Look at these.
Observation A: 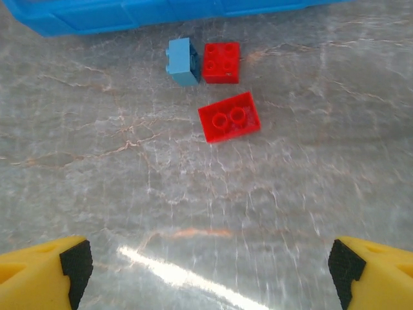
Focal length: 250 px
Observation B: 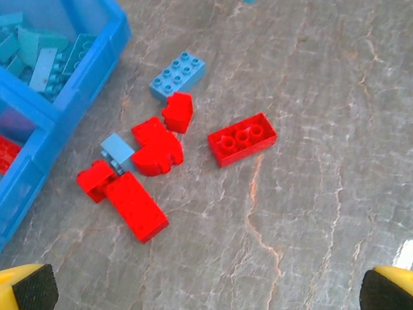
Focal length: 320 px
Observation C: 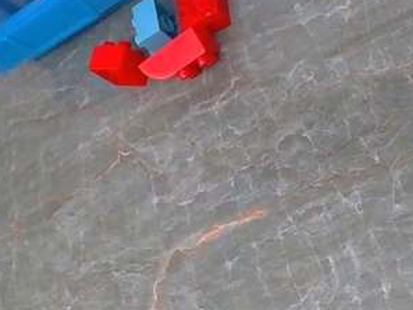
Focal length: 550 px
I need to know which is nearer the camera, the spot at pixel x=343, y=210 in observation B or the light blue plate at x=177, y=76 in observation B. The spot at pixel x=343, y=210 in observation B.
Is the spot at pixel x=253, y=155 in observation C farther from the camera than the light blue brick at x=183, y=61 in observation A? Yes.
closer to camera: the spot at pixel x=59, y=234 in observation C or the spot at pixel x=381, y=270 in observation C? The spot at pixel x=381, y=270 in observation C.
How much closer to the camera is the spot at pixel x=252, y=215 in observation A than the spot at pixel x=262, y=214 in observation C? 0.114 metres.
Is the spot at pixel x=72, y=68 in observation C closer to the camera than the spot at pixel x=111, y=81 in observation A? No.
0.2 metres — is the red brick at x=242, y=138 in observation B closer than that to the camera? No.
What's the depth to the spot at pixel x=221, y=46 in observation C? Roughly 0.398 metres.
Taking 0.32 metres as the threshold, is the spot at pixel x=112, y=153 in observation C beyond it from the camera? Yes.
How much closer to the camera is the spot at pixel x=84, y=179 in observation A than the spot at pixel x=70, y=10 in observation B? 0.102 metres.
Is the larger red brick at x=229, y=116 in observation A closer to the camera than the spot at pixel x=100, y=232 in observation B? Yes.
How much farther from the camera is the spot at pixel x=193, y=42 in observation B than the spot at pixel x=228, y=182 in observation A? 0.179 metres.
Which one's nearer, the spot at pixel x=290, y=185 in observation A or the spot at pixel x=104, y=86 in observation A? The spot at pixel x=290, y=185 in observation A.
